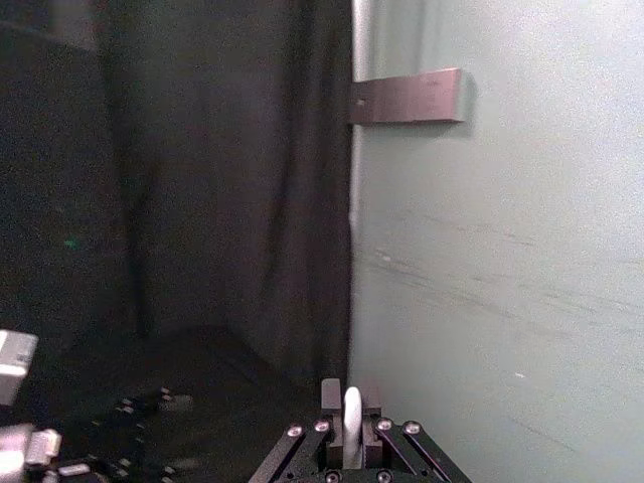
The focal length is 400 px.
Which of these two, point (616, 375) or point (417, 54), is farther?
point (417, 54)

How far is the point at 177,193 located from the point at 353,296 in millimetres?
477

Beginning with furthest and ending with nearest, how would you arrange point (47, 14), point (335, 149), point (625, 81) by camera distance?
point (335, 149) → point (47, 14) → point (625, 81)

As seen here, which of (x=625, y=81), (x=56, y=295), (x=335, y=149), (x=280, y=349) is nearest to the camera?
(x=625, y=81)

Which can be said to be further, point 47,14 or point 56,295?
point 56,295

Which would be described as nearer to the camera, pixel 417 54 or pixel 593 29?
pixel 593 29

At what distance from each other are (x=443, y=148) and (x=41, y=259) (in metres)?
0.773

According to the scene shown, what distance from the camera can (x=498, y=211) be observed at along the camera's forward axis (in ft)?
2.274

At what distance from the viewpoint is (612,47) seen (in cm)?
54.2

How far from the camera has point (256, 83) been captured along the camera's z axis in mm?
815

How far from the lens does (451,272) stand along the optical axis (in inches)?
30.69

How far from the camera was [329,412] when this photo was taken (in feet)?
0.464

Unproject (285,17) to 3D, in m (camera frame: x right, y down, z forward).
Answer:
(-0.074, -0.457, 0.800)

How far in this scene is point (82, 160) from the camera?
2.320 ft

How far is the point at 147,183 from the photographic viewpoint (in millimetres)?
785

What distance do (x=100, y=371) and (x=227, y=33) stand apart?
695mm

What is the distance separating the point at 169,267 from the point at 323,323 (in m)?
0.384

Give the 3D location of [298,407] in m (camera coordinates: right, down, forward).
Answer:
(-0.039, 0.277, 0.663)

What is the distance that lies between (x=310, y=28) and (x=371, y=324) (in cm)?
67.8

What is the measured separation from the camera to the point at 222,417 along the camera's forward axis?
63.3 centimetres

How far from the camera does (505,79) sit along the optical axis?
2.143 feet

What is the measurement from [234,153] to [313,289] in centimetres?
36.9

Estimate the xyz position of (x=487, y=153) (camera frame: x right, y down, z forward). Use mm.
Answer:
(292, -156, 694)
